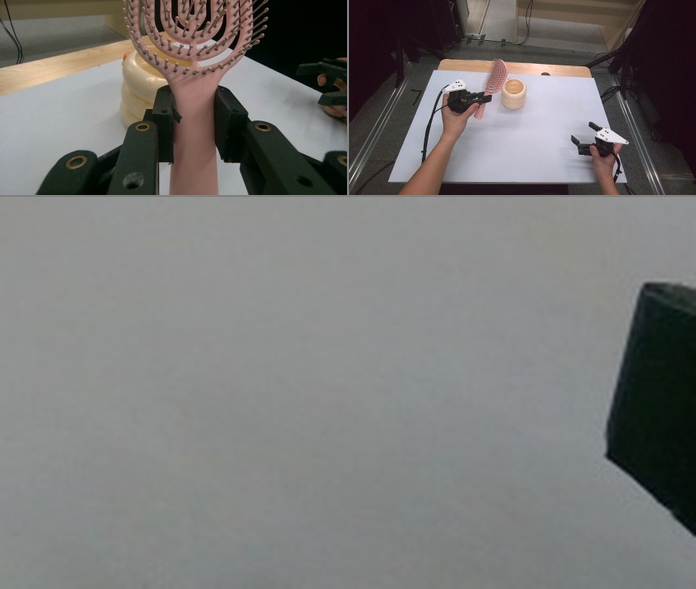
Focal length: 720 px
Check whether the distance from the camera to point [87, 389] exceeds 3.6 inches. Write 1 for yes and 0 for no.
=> 1
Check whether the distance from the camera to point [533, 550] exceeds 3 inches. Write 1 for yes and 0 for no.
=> 1
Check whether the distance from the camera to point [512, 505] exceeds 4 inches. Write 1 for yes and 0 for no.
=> 1
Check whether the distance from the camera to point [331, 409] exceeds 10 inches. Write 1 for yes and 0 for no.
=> 0
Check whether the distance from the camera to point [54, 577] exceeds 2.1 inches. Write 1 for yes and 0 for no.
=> 1
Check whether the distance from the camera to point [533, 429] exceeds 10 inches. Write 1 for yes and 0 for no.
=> 0
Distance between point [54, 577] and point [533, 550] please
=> The distance is about 3.8 inches.
